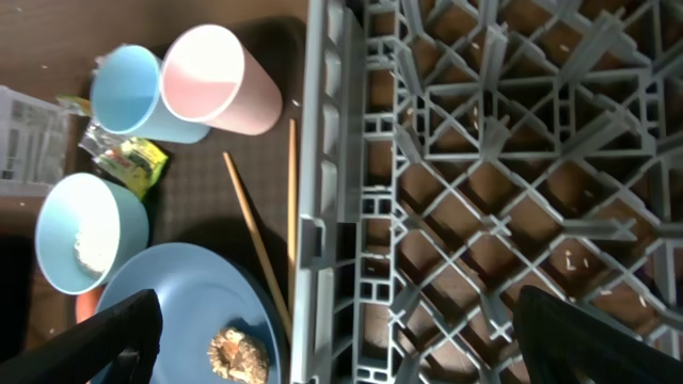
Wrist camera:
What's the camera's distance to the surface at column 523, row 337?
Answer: 0.095 meters.
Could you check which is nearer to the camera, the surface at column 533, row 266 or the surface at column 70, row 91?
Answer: The surface at column 533, row 266 is the nearer one.
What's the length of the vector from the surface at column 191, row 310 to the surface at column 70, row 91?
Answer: roughly 0.330 meters
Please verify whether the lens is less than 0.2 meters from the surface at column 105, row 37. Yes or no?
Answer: no
